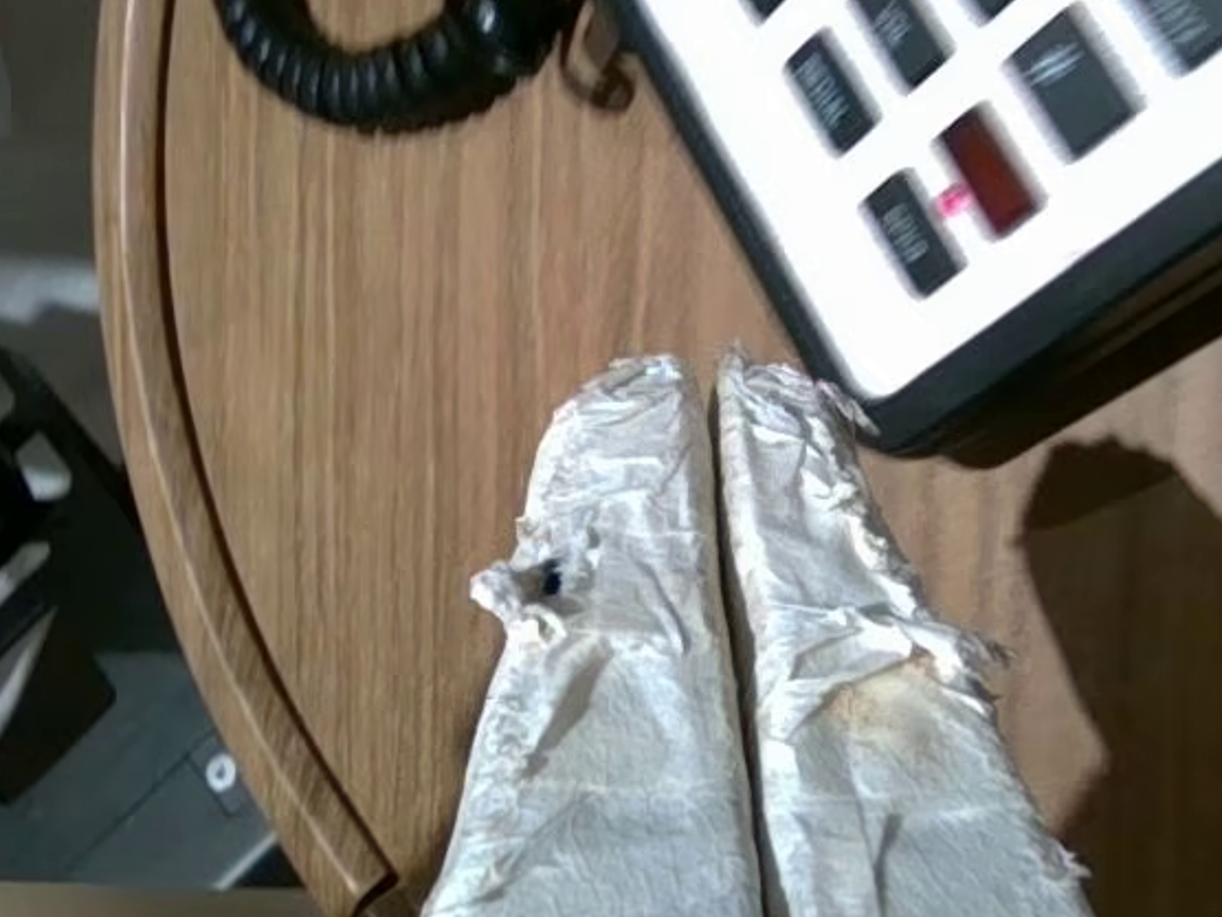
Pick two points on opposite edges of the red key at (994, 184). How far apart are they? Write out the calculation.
Physical span ~ 1.5 cm
Edge pixels: (954, 123), (1019, 222)
Span in the image = sqrt((1019 - 954)**2 + (222 - 123)**2) = 118 px
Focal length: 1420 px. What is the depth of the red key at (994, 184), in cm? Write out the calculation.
Depth = focal length * physical span / span in the image = 1420 * 1.5 / 118 = 18.1 cm
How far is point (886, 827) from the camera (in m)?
0.080
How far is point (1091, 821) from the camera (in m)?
0.203
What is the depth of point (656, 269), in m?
0.240
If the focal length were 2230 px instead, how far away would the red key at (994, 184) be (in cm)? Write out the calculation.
Depth = focal length * physical span / span in the image = 2230 * 1.5 / 118 = 28.3 cm
